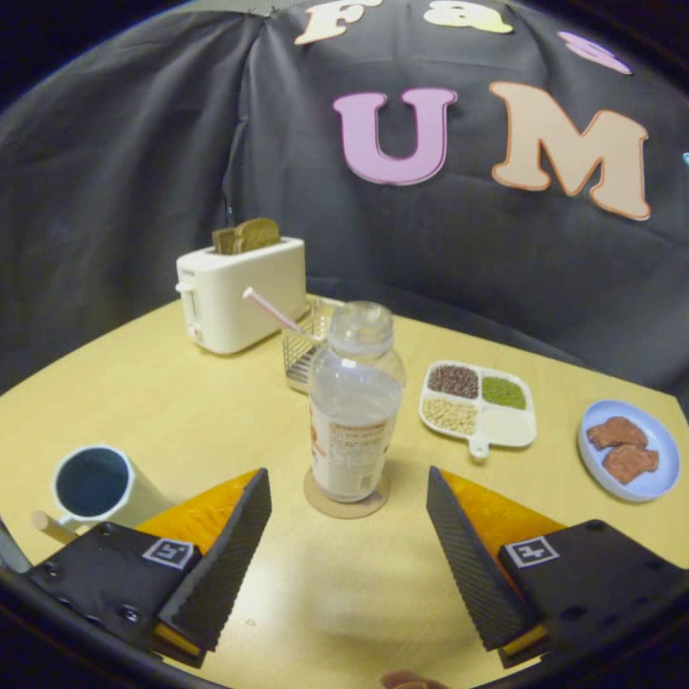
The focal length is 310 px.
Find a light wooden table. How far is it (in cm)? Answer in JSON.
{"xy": [169, 401], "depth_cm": 37.5}
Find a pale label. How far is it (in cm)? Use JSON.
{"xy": [354, 455], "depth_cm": 20.3}
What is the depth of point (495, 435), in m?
0.33
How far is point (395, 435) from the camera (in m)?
0.34
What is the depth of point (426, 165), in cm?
54.7
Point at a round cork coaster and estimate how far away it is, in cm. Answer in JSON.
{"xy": [345, 509], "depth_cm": 25.6}
